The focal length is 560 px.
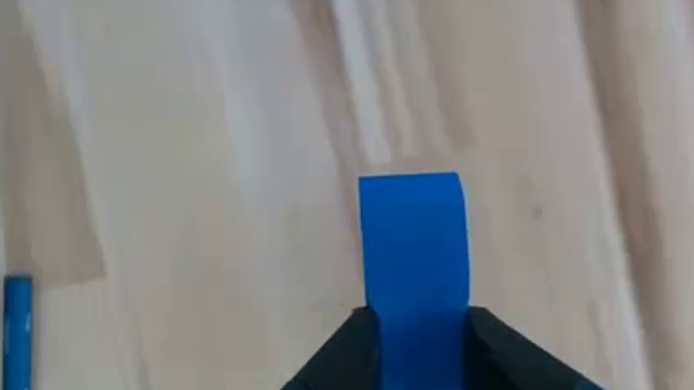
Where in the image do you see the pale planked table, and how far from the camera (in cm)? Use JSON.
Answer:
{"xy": [156, 133], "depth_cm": 18.9}

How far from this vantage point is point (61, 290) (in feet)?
0.600

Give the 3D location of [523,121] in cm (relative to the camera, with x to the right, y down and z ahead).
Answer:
(6.3, -2.6, 19.9)

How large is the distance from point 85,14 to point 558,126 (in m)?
0.165

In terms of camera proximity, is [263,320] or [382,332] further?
[263,320]

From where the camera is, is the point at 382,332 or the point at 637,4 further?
the point at 637,4

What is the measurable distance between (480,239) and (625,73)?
82 mm

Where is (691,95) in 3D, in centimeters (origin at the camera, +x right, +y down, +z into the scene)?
(12.8, -3.7, 20.5)

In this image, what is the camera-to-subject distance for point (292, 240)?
0.189 m

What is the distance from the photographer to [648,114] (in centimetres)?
20.3

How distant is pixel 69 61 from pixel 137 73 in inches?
0.85

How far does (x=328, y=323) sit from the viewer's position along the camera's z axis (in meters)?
0.188

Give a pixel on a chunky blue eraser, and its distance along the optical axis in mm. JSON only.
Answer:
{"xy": [411, 271], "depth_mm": 99}

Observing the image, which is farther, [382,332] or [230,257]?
[230,257]

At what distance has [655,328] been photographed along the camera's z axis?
0.197 meters

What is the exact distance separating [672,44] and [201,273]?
0.620 feet

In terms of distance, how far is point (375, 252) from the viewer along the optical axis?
100 mm

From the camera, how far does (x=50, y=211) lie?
0.185 meters

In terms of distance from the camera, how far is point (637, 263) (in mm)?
198
